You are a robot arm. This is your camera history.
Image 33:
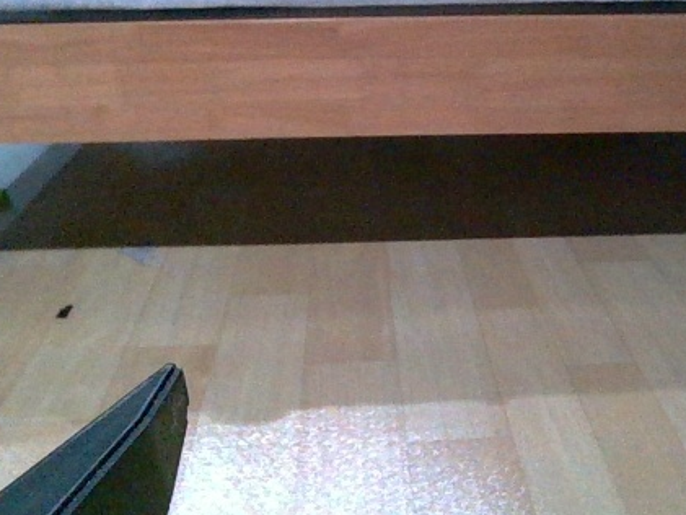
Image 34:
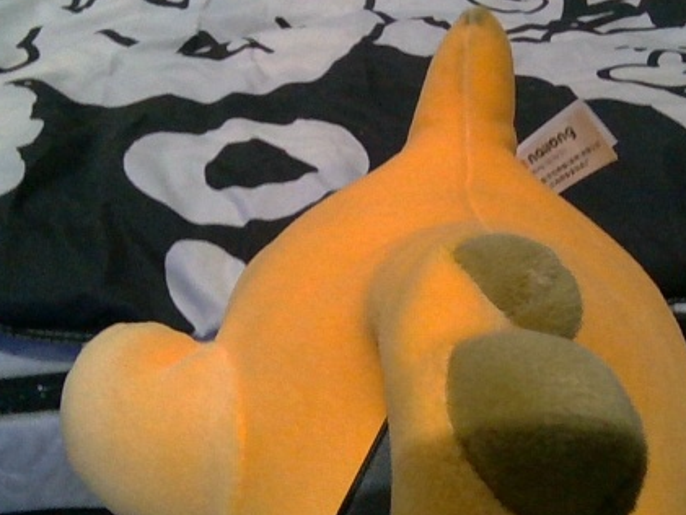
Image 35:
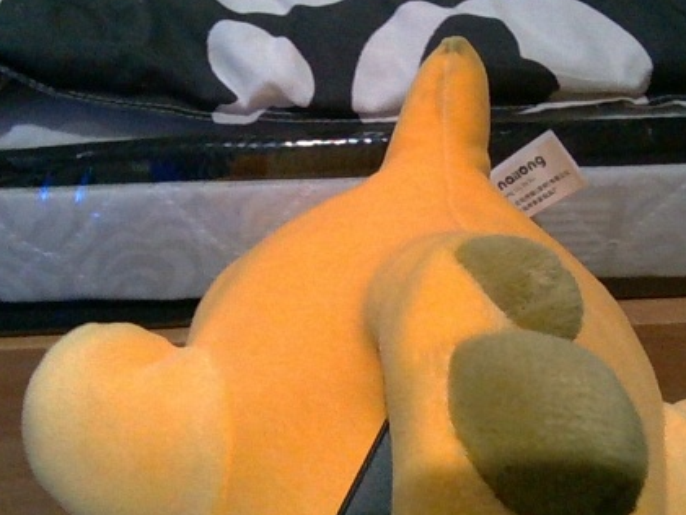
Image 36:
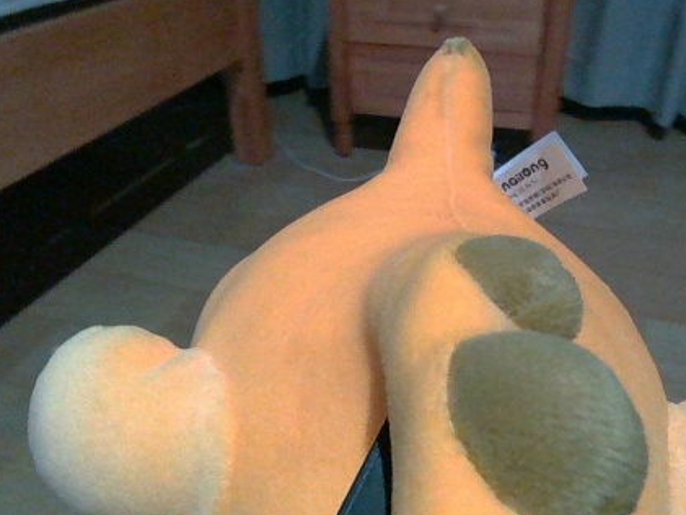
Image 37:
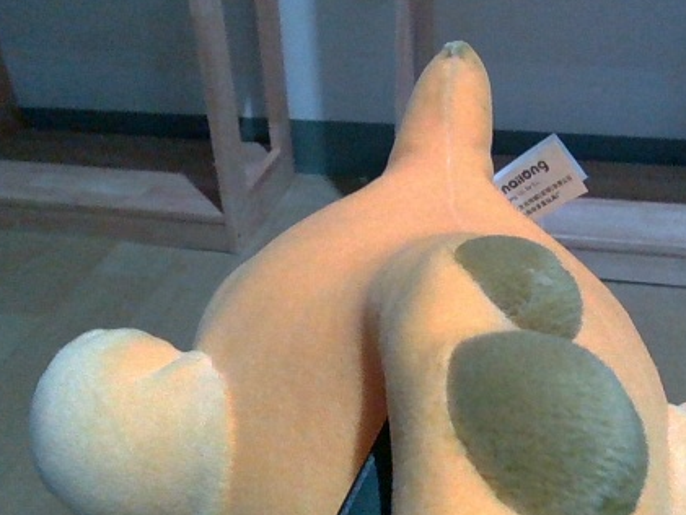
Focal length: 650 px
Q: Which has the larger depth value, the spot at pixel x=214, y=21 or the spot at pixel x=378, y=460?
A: The spot at pixel x=214, y=21.
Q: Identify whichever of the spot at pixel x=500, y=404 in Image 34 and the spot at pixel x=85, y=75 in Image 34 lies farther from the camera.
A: The spot at pixel x=85, y=75 in Image 34.
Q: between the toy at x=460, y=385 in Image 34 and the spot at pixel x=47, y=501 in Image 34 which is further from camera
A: The spot at pixel x=47, y=501 in Image 34.
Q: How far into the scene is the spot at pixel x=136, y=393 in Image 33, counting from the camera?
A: 9.5 centimetres.
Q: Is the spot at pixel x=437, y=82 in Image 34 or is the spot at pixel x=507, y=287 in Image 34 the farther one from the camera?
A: The spot at pixel x=437, y=82 in Image 34.
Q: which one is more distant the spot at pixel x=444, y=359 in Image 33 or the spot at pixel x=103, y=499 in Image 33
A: The spot at pixel x=444, y=359 in Image 33.
